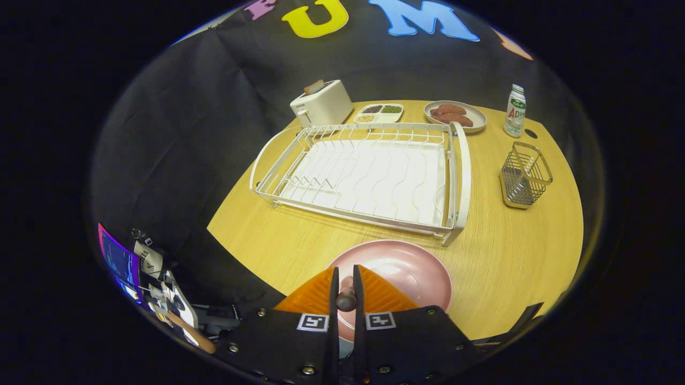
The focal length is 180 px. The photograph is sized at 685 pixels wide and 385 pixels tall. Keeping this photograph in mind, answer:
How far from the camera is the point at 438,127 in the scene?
1.001 feet

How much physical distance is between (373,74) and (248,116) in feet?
2.35

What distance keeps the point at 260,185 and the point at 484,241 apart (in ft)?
1.60

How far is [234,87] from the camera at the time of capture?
23.89 inches

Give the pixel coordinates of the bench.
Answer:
[508, 240]

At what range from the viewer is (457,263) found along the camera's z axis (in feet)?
0.70

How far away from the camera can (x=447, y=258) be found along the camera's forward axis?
224 millimetres

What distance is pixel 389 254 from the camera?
0.25 meters

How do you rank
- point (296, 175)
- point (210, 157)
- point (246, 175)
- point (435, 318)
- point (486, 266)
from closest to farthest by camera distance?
point (435, 318) → point (486, 266) → point (296, 175) → point (246, 175) → point (210, 157)

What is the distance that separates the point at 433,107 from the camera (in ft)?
1.54

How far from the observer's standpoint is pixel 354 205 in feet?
1.08

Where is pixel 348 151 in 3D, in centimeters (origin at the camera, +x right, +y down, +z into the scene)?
(0.1, -14.5, 44.0)

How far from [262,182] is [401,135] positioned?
1.247 ft

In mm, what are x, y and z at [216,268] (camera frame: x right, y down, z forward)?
(-833, 504, 795)

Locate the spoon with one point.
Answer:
(345, 299)

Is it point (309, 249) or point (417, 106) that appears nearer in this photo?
point (309, 249)

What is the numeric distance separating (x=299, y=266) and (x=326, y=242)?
7.2 centimetres

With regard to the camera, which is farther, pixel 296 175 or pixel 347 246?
pixel 296 175

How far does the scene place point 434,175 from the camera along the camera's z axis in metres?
0.31

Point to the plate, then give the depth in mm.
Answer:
[412, 267], 229 mm
